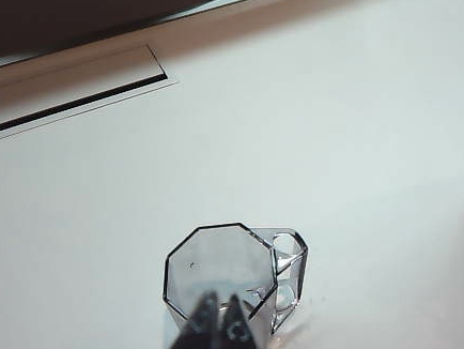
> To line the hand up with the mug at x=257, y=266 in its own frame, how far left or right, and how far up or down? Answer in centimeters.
Shift 0.3 centimetres to the left and 20.9 centimetres down.
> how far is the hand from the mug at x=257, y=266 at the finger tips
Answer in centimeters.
30.0 centimetres, roughly.
